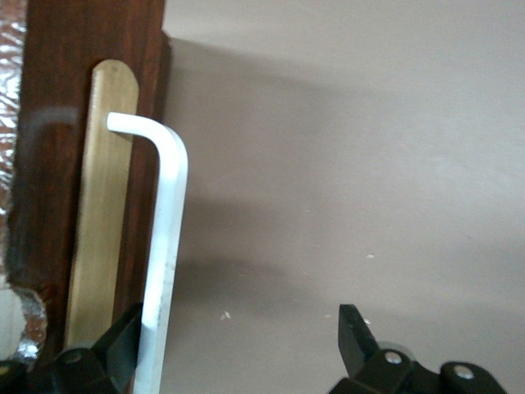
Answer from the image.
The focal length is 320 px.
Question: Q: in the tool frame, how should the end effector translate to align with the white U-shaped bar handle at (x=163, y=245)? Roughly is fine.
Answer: 30 millimeters to the left and 47 millimeters up.

